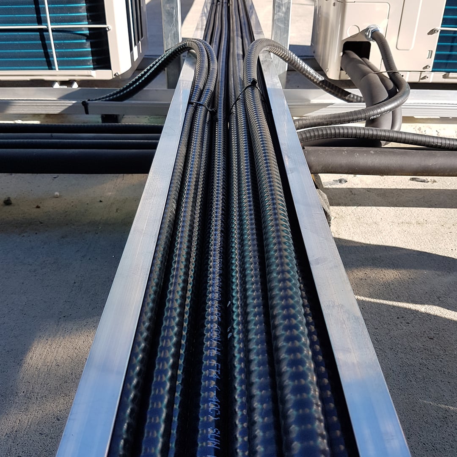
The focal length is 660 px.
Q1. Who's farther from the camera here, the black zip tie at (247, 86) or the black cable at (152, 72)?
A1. The black cable is more distant.

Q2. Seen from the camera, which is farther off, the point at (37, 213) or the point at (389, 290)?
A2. That would be the point at (37, 213).

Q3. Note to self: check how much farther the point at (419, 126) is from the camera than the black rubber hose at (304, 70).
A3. That's about 1.1 feet.

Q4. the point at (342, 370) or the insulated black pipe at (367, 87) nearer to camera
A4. It looks like the point at (342, 370) is nearer.

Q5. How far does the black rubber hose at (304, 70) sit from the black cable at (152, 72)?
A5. Around 1.0 feet.

